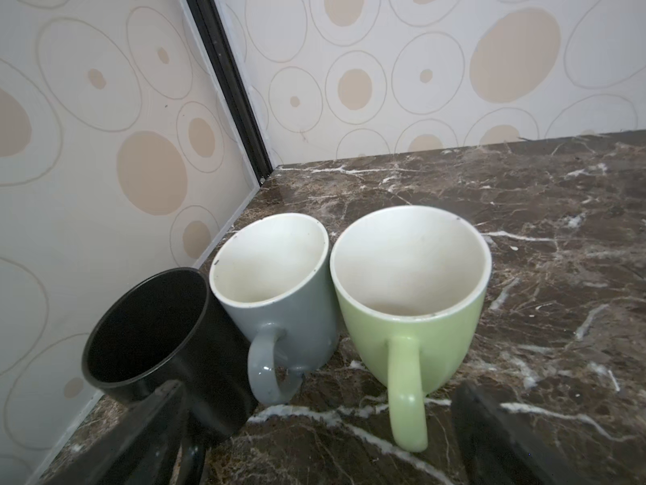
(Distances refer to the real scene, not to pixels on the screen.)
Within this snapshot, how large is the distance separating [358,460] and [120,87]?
435 mm

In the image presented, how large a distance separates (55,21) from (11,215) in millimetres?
185

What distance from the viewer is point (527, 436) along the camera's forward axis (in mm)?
69

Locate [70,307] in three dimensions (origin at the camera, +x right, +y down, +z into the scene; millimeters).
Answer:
(-266, 64, 281)

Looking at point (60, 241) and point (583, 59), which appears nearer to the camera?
point (60, 241)

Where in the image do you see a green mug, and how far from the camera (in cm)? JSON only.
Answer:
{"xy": [408, 269], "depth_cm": 19.5}

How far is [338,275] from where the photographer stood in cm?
15.0

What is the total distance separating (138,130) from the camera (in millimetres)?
349

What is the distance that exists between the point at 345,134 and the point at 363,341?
1.410 ft

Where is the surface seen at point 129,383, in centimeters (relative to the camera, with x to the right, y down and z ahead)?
(-9.9, 6.7, 13.7)

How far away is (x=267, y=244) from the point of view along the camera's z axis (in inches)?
8.31

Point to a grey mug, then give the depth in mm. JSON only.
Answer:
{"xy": [271, 259], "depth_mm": 216}

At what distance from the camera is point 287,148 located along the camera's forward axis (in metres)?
0.554

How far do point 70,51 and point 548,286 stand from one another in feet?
1.654

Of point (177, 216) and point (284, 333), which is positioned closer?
point (284, 333)

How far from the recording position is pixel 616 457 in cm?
14.8

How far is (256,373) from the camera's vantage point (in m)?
0.135

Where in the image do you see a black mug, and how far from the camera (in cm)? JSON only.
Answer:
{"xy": [145, 324], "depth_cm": 19.9}

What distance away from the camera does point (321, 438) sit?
0.186 metres

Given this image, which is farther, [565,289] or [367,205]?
[367,205]
